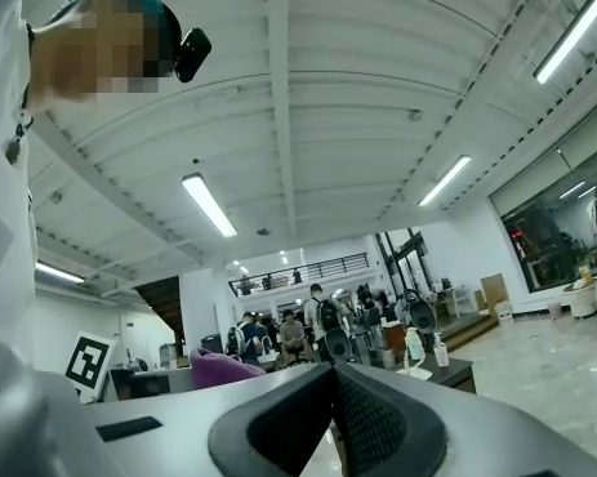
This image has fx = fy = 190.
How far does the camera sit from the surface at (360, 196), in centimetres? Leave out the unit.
303.7
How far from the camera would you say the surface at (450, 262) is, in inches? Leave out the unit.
152.6
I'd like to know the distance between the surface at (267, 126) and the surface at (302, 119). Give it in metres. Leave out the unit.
0.317
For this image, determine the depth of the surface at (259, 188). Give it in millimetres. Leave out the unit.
2464
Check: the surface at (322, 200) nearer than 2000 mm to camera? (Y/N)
N
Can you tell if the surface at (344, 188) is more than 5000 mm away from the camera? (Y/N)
N
